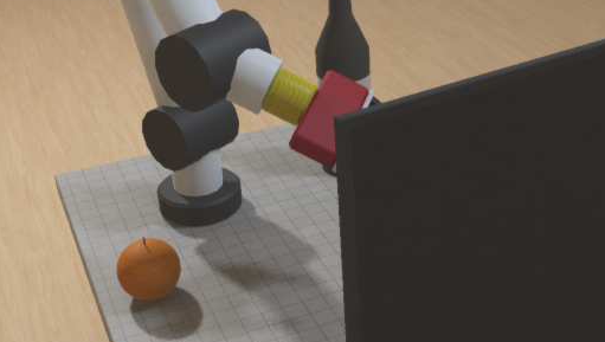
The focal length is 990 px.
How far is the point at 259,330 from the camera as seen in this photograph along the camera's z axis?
1.14 meters

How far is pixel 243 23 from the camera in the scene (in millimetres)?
1091

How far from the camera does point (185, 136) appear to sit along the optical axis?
1269 mm

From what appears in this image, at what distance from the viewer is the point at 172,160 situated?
1.31 meters

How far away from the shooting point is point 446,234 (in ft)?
2.45

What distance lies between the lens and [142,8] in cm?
125.0

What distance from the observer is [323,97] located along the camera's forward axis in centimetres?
109.8

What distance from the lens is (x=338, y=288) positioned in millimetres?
1197

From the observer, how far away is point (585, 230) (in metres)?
0.82
